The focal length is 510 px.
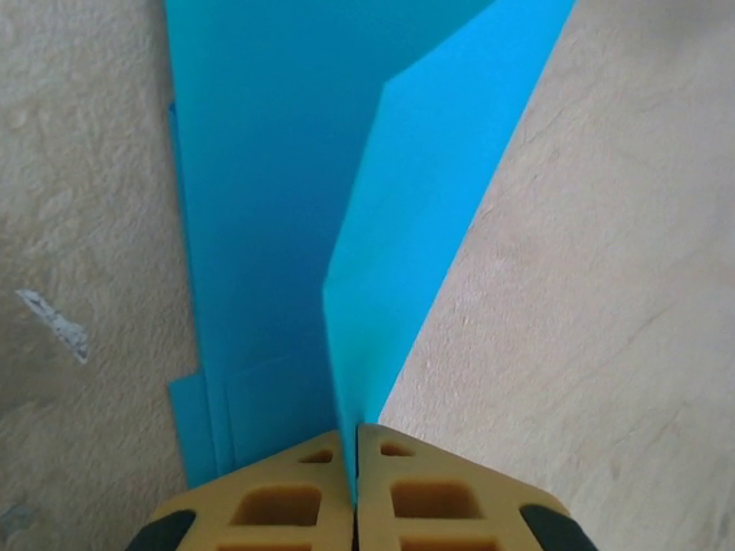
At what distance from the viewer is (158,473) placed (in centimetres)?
7.5

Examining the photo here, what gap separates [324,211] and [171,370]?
0.034m

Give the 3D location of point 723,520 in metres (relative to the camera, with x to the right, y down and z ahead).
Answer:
(0.162, 0.111, 0.237)

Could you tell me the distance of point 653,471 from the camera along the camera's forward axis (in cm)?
18.6

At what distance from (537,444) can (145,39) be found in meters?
0.129

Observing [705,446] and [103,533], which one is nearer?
[103,533]

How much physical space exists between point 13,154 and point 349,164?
48mm

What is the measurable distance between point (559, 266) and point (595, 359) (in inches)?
1.41

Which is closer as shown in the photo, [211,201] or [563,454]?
[211,201]

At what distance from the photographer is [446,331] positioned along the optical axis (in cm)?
11.2

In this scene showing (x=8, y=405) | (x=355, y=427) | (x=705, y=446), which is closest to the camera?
(x=8, y=405)

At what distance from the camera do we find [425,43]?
0.093 meters

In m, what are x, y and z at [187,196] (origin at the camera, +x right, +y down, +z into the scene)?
(-0.026, -0.011, 0.072)

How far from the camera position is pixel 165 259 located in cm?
7.3

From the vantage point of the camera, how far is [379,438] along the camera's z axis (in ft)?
0.278

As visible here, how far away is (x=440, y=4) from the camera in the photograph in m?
0.094

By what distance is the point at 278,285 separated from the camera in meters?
0.080

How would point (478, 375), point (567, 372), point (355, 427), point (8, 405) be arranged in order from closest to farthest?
point (8, 405), point (355, 427), point (478, 375), point (567, 372)

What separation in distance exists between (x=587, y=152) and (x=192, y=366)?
0.396 feet

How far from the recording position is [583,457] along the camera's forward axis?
15.4 centimetres

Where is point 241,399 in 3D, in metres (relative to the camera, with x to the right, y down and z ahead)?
(-0.020, 0.020, 0.080)

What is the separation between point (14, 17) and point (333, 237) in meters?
0.052
